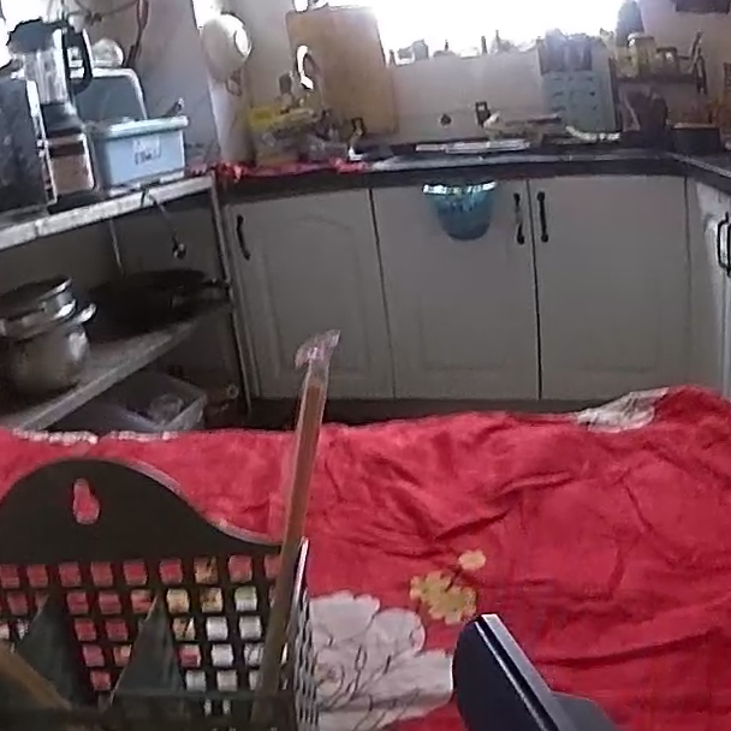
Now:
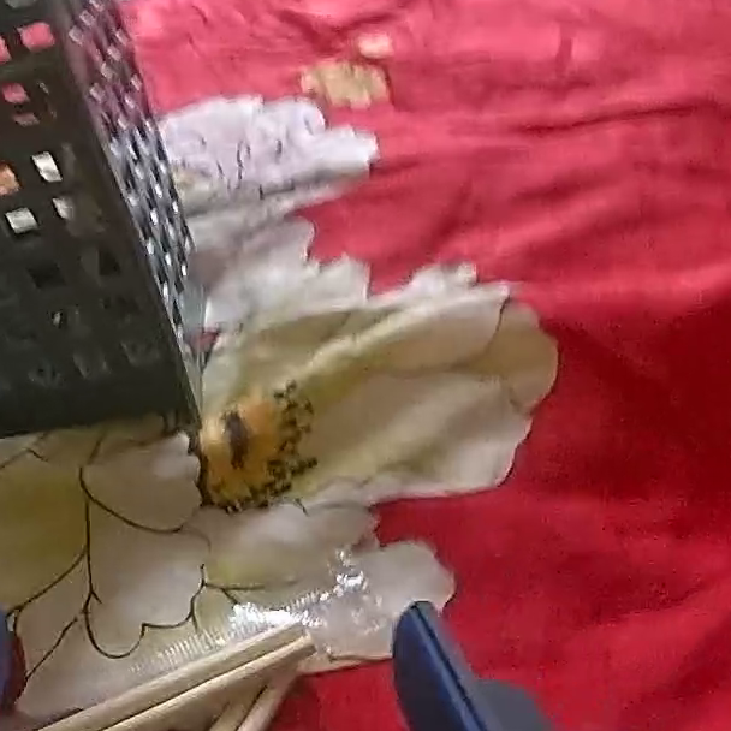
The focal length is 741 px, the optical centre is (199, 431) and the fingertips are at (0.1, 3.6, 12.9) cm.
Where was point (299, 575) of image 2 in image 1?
out of view
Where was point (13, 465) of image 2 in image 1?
out of view
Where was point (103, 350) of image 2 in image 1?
out of view
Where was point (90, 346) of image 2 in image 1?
out of view
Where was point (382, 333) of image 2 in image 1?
out of view
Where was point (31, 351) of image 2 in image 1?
out of view
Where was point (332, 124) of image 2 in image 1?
[429, 642]
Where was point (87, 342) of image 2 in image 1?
out of view
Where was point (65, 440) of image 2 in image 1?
out of view
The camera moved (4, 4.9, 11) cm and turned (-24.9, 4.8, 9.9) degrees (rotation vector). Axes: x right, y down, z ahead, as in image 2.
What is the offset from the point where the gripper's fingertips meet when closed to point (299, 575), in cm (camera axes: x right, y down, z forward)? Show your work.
Match in image 1: out of view, so can't triangulate
Depth ~ 15.9 cm
Right of the camera = (x - centre x) * depth / focal length = (299 - 199) * 15.9 / 741 = 2.1 cm
Down from the camera = (y - centre y) * depth / focal length = (575 - 431) * 15.9 / 741 = 3.1 cm
Offset = (right, down, depth) - fingertips = (2.1, 3.1, 15.9) - (0.1, 3.6, 12.9) = (2.0, -0.5, 3.0) cm
Between the fingers? no
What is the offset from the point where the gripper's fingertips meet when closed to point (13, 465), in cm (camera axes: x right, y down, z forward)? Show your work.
Match in image 1: out of view, so can't triangulate
Depth ~ 18.7 cm
Right of the camera = (x - centre x) * depth / focal length = (13 - 199) * 18.7 / 741 = -4.7 cm
Down from the camera = (y - centre y) * depth / focal length = (465 - 431) * 18.7 / 741 = 0.9 cm
Offset = (right, down, depth) - fingertips = (-4.7, 0.9, 18.7) - (0.1, 3.6, 12.9) = (-4.8, -2.7, 5.8) cm
Between the fingers? no
